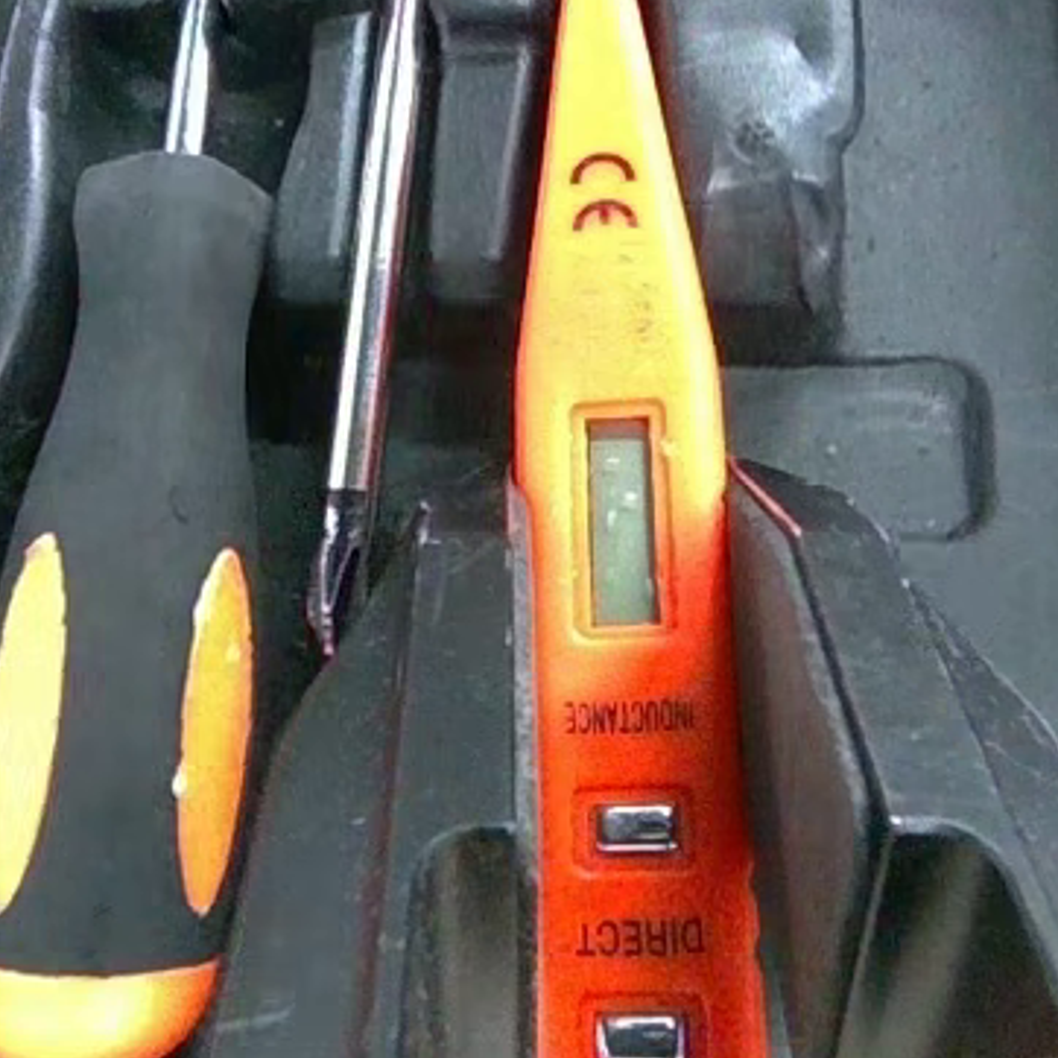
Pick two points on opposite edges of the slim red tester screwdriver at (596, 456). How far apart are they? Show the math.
Physical size ≈ 1.6 cm
Edge pixels: (515, 459), (722, 452)
Apparent size = √((722 - 515)² + (459 - 452)²) = 207 px
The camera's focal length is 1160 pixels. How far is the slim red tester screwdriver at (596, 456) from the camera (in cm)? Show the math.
Depth = focal length × physical size / apparent size = 1160 × 1.6 / 207 = 9.0 cm
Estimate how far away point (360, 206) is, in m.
0.108
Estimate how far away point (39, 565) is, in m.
0.096
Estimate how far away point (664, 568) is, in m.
0.086
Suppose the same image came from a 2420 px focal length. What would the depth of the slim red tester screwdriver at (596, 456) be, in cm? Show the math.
Depth = focal length × physical size / apparent size = 2420 × 1.6 / 207 = 18.7 cm
